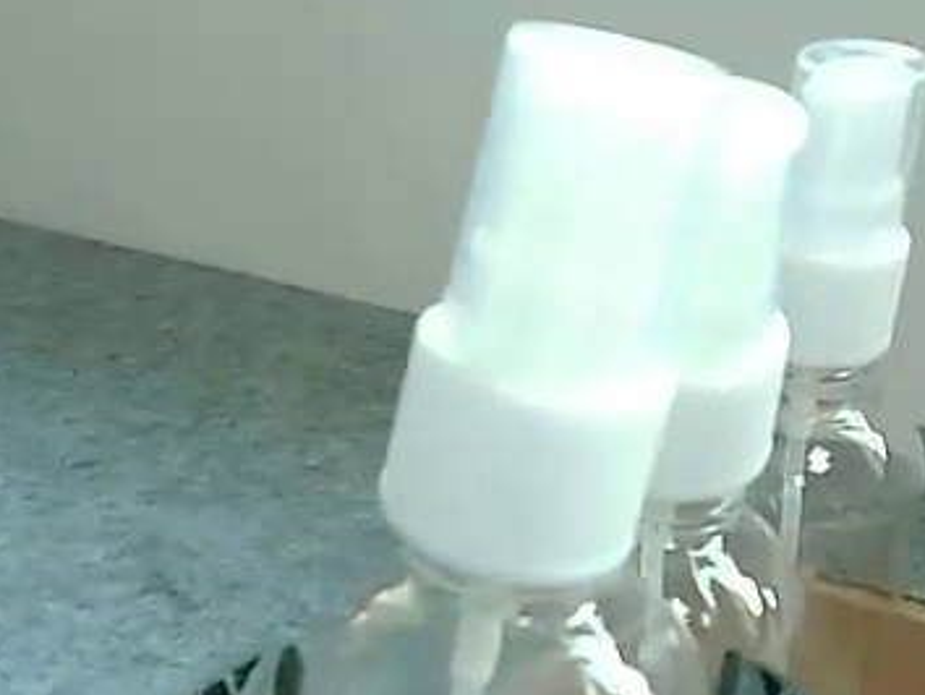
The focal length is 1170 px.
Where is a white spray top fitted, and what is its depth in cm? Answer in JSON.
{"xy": [863, 87], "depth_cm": 15.1}
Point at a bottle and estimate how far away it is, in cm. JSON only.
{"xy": [840, 489], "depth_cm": 18.1}
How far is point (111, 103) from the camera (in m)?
0.514
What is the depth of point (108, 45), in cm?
50.0
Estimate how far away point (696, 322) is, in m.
0.118
